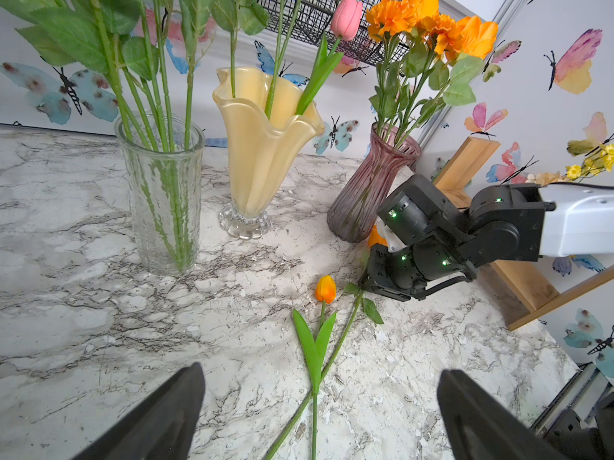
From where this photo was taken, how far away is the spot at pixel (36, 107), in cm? 46.8 centimeters.
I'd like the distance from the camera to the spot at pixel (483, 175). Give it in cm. 78.6 centimeters.
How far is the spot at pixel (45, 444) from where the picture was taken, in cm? 24.7 centimeters.
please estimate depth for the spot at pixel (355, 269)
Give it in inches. 20.0 inches.
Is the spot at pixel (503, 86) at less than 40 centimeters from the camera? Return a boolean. False
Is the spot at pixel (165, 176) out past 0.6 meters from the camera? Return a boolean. False
